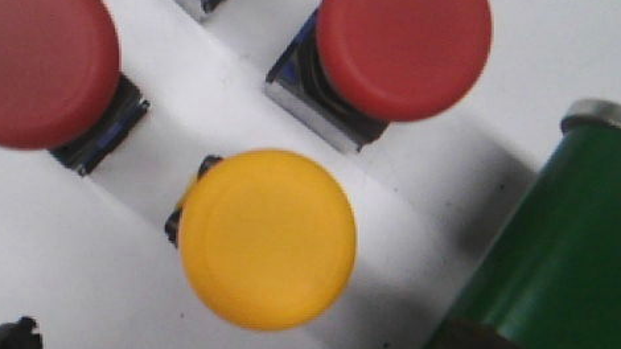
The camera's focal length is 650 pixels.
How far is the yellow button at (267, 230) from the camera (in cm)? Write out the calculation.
Real size ≈ 3.9 cm
Endpoints: (267, 151), (267, 329)
Size in the image = 329 - 151 = 178 px
Distance = focal length · real size / size in the image = 650 · 3.9 / 178 = 14.2 cm
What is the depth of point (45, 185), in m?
0.209
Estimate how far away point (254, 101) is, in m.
0.215
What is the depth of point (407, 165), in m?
0.220
